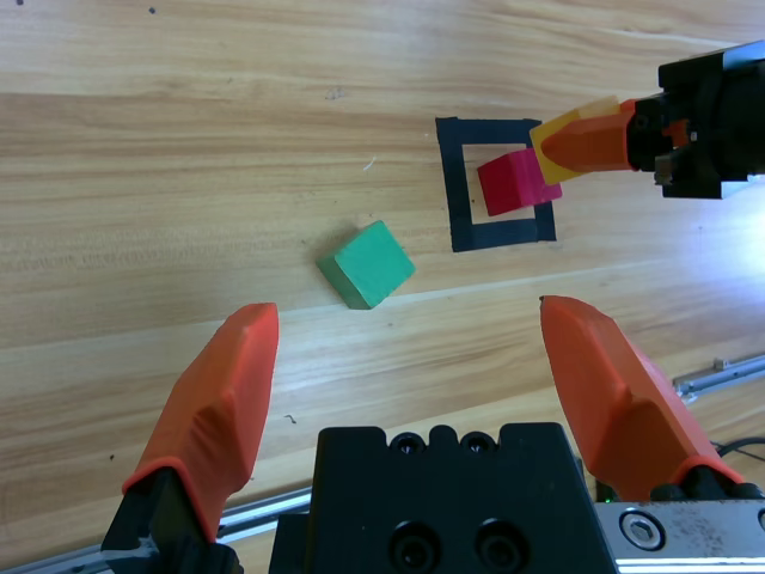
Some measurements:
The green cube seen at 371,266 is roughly 5.1 cm across.
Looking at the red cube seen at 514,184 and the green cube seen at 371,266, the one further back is the red cube.
